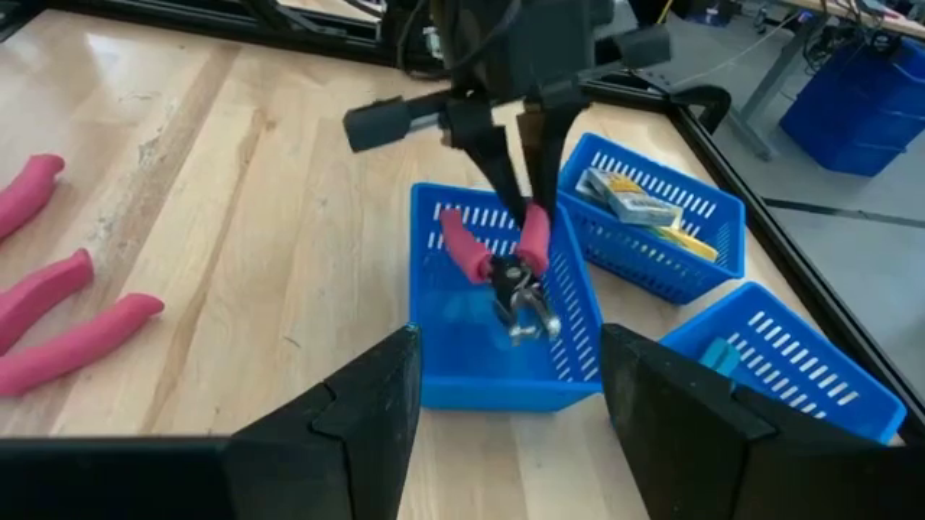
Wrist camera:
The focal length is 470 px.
Question: Is the target, the pliers at (39, 363), left or right of where the fingers are?
Answer: Left

Question: Report the depth value at the pliers at (39, 363).
Answer: Approx. 23.0 cm

